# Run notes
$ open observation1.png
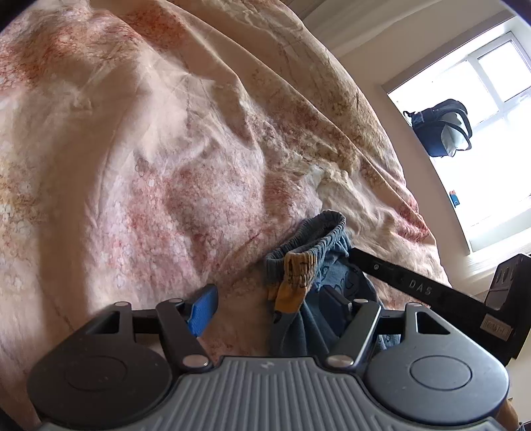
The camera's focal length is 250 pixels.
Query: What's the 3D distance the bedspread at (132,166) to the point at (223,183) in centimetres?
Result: 7.1 centimetres.
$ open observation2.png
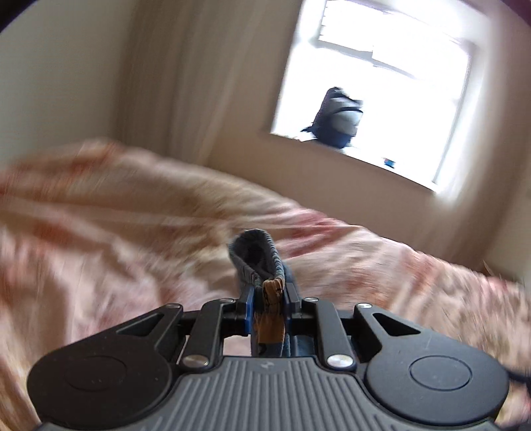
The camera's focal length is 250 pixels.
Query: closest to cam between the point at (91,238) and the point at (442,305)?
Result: The point at (91,238).
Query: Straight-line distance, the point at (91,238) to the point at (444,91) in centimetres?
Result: 242.2 centimetres.
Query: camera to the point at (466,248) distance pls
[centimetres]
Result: 135.5 centimetres.
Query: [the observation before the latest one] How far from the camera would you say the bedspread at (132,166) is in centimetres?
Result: 12.4 centimetres.
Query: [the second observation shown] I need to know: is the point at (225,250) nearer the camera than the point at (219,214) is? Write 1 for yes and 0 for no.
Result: 1
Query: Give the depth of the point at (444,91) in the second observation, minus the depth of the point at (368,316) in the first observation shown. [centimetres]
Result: 136.4 centimetres.
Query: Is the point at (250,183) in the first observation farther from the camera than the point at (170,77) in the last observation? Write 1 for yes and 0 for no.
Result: 0
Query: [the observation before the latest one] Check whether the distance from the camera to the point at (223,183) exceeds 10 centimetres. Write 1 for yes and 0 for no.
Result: 1
